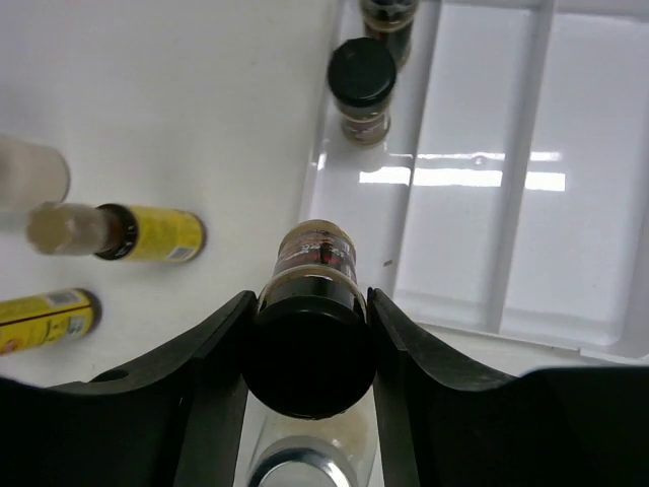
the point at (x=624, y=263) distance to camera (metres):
0.305
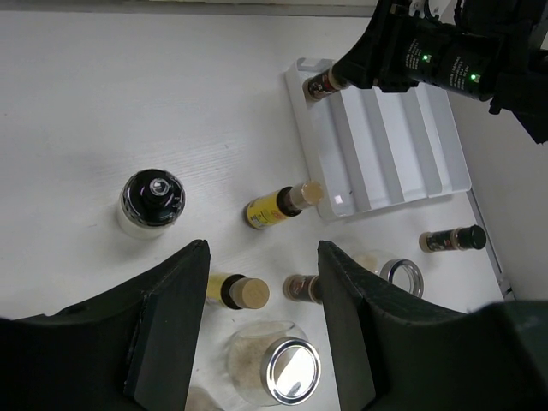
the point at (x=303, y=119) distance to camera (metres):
0.528
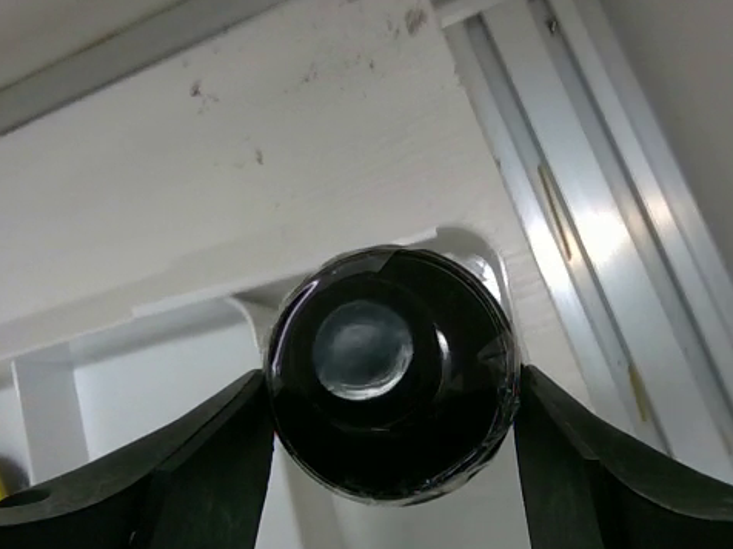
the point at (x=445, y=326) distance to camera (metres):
0.126
